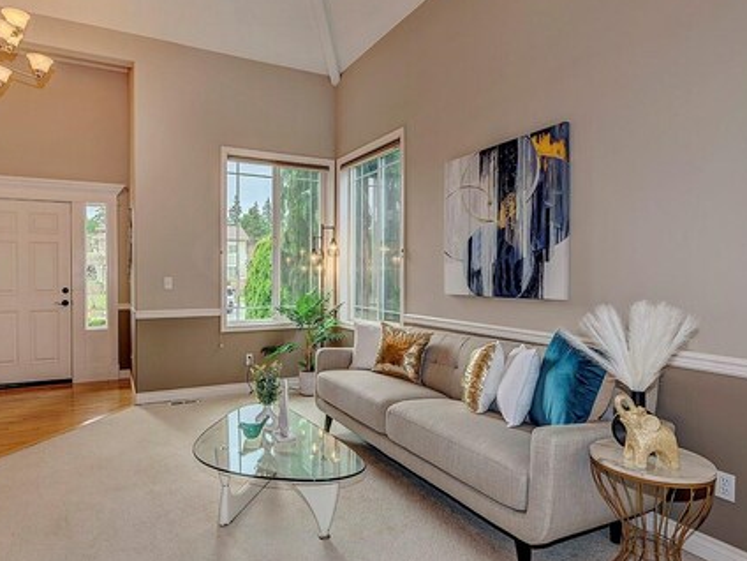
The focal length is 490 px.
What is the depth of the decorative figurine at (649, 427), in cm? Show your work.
Endpoints: (625, 392), (639, 468)
Physical size ≈ 27.8 cm
Apparent size = √((639 - 625)² + (468 - 392)²) = 77 px
Distance from the camera = focal length · physical size / apparent size = 490 · 27.8 / 77 = 176.9 cm
